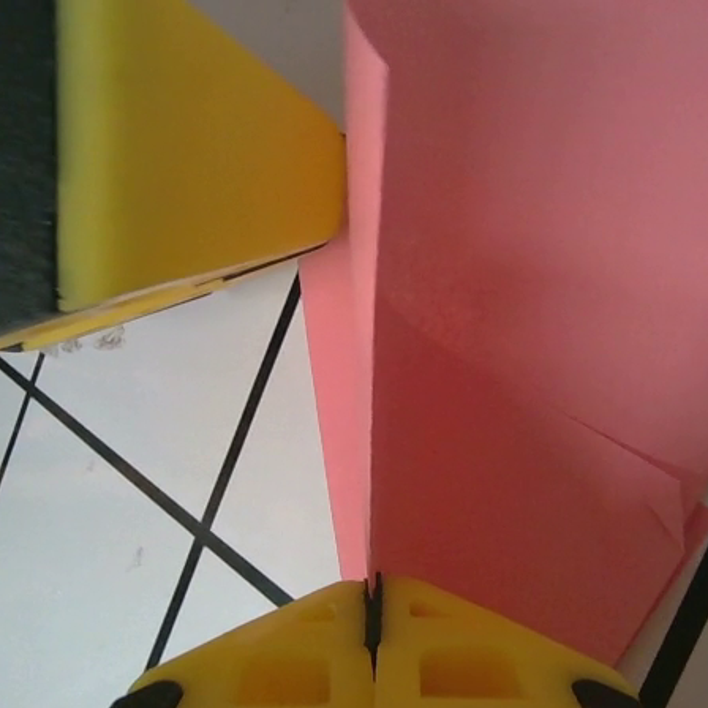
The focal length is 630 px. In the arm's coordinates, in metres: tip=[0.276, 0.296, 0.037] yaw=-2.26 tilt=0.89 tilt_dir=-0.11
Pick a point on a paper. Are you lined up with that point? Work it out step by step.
Paper: pixel (606, 204)
Going straight down, the gripper lands at: (449, 602)
Error right in the picture ≈ 0.035 m
Error up in the picture ≈ 0.065 m
Picture right, in the arm's axes = (cos(yaw), sin(yaw)) = (cos(-2.26), sin(-2.26)) = (-0.636, -0.772)
Picture up, in the arm's axes = (-sin(yaw), cos(yaw)) = (0.772, -0.636)
Move = error right * picture right + error up * picture up = 0.035 * (-0.636, -0.772) + 0.065 * (0.772, -0.636) = (0.028, -0.068) m
Target = tip + move = (0.276, 0.296) + (0.028, -0.068) = (0.304, 0.228) m
Distance to move = sqrt(0.028^2 + (-0.068)^2) = 0.074 m
Lined up (within 0.02 m)? 0.074 >= 0.02, so no
